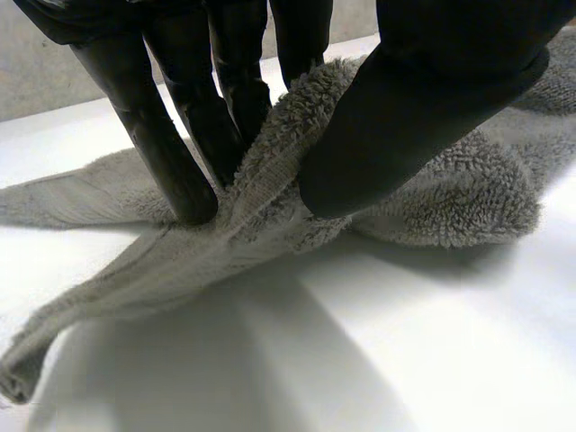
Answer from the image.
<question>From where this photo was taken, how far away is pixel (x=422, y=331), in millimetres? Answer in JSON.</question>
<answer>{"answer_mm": 206}</answer>
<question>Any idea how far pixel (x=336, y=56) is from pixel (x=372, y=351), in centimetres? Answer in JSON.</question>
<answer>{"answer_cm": 70.6}</answer>
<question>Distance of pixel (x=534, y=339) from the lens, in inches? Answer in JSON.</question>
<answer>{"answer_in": 7.7}</answer>
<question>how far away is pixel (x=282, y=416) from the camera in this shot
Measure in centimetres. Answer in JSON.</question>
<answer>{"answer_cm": 18.0}</answer>
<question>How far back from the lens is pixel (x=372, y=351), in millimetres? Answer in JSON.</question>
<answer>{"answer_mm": 201}</answer>
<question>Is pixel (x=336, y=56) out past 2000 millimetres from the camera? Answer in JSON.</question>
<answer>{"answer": false}</answer>
